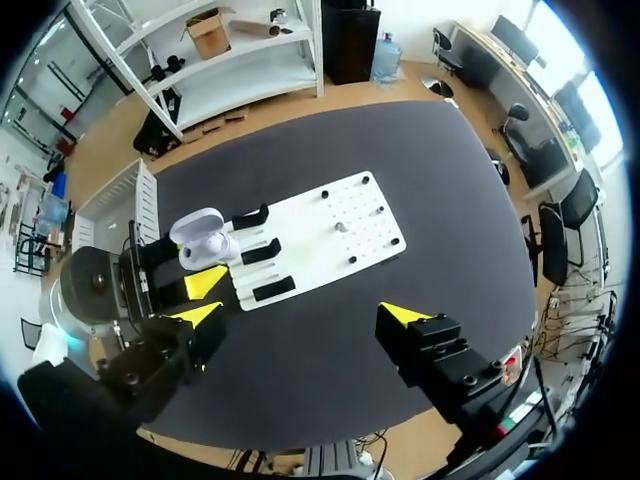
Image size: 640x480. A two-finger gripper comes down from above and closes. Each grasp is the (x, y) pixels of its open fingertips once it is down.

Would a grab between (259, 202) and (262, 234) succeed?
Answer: Yes

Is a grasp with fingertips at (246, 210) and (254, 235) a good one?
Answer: Yes

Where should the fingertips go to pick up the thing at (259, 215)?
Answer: [[232, 228], [275, 212]]

